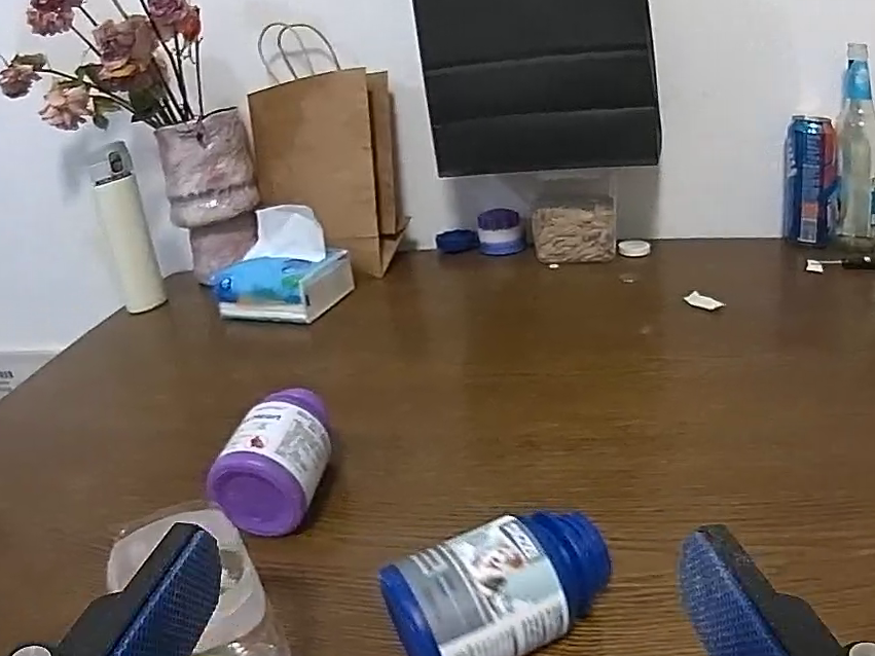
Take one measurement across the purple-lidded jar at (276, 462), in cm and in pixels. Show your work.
True size ≈ 6.2 cm
Opposite edges: (227, 441), (320, 482)
Size in the image = √((320 − 227)² + (482 − 441)²) = 102 px
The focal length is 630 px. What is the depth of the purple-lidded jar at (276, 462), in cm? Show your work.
Depth = focal length × true size ÷ size in the image = 630 × 6.2 ÷ 102 = 38.3 cm
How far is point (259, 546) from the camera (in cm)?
36.5
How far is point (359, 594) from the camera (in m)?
0.323
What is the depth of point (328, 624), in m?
0.306
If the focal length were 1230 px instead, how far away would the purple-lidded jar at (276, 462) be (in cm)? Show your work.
Depth = focal length × true size ÷ size in the image = 1230 × 6.2 ÷ 102 = 74.8 cm
